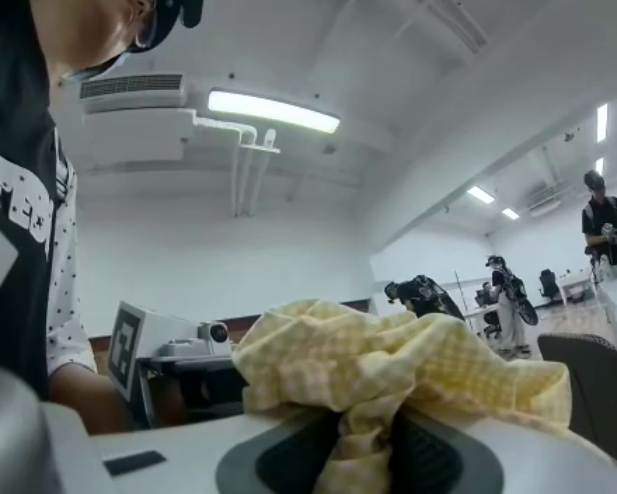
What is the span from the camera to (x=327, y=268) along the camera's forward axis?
3.247 meters

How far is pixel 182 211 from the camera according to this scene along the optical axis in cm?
296.7

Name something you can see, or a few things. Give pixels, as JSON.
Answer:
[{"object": "cloth", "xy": [356, 473]}]

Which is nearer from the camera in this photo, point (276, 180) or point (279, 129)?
point (279, 129)

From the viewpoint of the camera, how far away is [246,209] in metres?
3.119

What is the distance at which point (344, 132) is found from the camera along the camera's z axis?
263.4cm

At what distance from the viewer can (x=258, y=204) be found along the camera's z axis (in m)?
3.351

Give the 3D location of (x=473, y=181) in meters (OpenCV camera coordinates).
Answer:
(1.758, -0.827, 1.931)

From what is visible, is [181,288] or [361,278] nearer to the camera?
[181,288]

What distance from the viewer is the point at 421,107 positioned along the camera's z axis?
96.07 inches

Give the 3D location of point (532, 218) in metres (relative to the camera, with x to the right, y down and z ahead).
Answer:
(6.041, -1.204, 3.983)

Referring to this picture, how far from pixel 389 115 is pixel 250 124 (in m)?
1.741

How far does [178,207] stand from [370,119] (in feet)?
9.255

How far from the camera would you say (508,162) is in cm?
158.9

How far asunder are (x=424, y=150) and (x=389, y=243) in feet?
4.788

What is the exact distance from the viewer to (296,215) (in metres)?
3.474

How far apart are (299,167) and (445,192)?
1987mm
